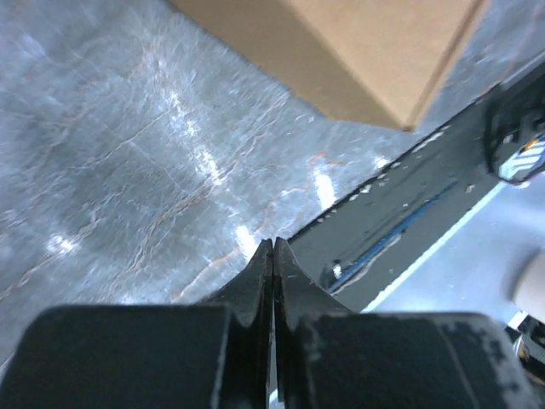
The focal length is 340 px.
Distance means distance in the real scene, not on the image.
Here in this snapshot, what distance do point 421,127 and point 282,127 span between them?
0.126 meters

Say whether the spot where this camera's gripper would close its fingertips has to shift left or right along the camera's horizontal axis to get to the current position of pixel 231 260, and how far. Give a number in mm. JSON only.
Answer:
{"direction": "left", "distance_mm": 24}

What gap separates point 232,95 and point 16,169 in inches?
3.50

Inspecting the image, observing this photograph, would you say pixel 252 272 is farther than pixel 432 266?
No

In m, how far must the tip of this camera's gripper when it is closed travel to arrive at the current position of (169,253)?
0.054

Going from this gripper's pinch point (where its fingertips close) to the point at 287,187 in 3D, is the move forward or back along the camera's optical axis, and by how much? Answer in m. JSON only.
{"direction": "forward", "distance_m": 0.044}

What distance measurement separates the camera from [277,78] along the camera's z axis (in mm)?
162

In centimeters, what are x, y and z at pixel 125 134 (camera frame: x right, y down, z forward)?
(-6.1, -2.9, 13.4)

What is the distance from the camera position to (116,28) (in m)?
0.119

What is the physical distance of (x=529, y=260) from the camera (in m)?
0.537

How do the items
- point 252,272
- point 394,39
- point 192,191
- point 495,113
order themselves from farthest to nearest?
point 495,113 > point 192,191 > point 394,39 > point 252,272

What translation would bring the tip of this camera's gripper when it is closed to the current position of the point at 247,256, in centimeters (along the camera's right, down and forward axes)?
(-1.5, 1.1, 4.6)

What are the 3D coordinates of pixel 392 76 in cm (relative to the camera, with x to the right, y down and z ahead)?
(4.6, -5.2, 13.3)

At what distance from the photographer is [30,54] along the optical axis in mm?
109

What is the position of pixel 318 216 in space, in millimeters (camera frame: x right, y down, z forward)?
(27, 8, 219)

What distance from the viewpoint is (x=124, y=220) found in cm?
14.7

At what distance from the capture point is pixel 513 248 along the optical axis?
1.541 ft

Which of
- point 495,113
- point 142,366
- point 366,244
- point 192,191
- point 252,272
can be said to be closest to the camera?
point 142,366

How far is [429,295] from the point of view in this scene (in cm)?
36.1

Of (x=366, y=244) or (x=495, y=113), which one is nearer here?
(x=366, y=244)

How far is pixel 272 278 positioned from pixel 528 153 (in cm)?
37.7

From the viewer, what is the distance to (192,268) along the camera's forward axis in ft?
0.580

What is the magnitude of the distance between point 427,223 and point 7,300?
295mm

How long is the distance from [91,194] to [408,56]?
14.0 centimetres

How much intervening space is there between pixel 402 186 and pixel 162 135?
187 mm

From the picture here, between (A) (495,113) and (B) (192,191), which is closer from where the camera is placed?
(B) (192,191)

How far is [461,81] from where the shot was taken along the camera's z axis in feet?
0.830
